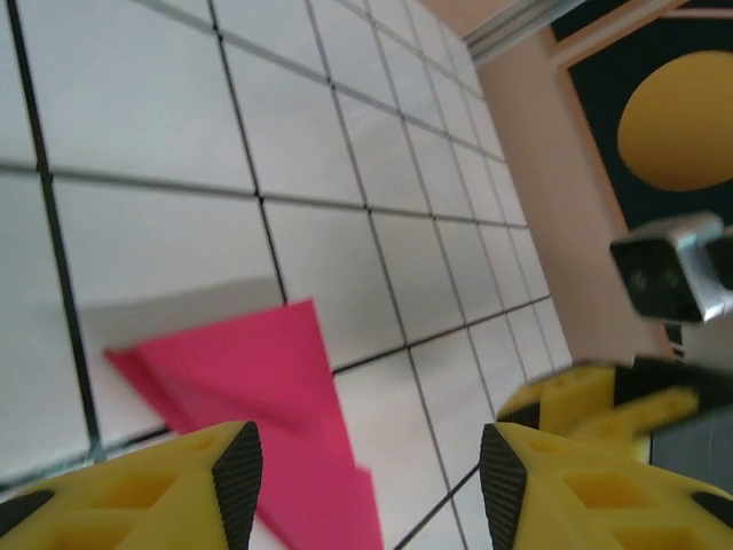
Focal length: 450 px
In camera coordinates, the plane @ <263, 395> has a depth of 193 mm.
The direct distance between the plane @ <263, 395> and the spot at <309, 499> works out to 48 mm.
The picture puts the spot at <309, 499> at a depth of 191 mm.
In this image, the depth of the spot at <123, 427> is roughly 155 mm.
The spot at <181, 319> appears at a camera distance of 184 mm.
The estimated depth of the spot at <205, 511> from the camera is 65 mm.
